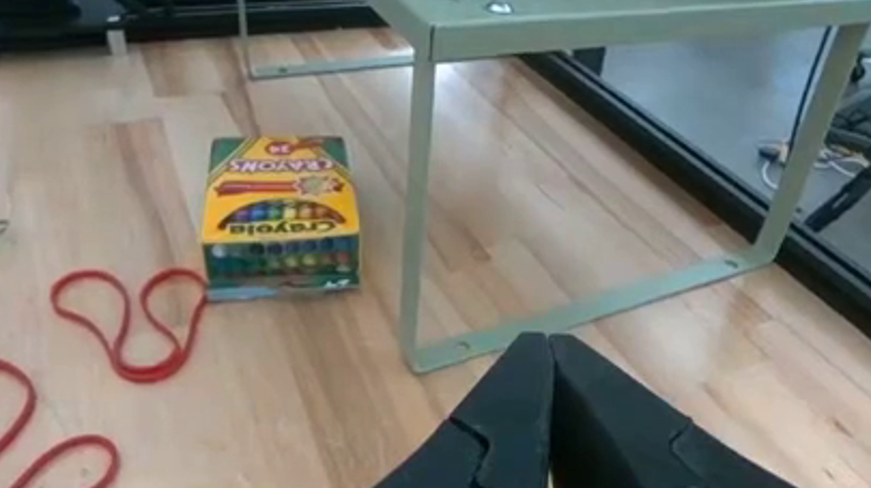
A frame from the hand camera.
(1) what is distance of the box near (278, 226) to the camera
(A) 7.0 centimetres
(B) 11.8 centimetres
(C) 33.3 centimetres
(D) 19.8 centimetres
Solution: (C) 33.3 centimetres
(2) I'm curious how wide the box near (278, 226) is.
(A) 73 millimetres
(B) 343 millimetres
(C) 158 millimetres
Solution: (A) 73 millimetres
